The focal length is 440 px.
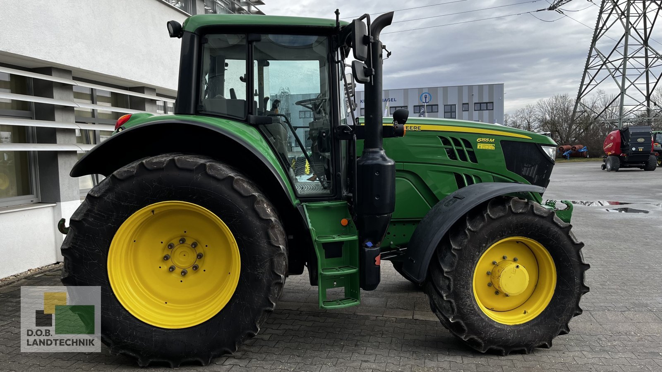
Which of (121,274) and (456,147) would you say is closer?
(121,274)

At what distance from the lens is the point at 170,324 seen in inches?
117

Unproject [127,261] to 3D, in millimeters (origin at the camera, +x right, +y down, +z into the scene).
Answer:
(-1407, 524, 3031)

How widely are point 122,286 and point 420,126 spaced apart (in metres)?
2.63

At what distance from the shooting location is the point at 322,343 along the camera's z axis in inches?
134

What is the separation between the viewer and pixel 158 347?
290cm

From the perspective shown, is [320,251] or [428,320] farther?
[428,320]

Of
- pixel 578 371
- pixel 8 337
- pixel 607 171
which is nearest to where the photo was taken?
pixel 578 371

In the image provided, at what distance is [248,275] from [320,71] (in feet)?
5.14

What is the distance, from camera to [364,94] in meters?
3.16

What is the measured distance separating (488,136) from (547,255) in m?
1.16

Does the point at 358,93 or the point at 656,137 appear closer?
the point at 358,93

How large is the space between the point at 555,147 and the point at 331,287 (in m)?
2.53

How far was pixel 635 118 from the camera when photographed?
29.0 m

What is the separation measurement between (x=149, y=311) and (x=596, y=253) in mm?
6213

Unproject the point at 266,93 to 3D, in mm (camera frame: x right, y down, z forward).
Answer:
(-480, -693, 3277)

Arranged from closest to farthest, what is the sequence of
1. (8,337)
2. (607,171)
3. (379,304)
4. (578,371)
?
(578,371) < (8,337) < (379,304) < (607,171)

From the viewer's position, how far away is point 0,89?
4973mm

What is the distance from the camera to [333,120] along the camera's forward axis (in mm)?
3307

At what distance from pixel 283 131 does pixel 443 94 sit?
4962cm

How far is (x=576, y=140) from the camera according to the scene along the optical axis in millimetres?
36625

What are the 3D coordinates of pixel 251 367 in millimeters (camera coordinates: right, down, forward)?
(-544, 1238, 2996)

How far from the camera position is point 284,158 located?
10.9 feet
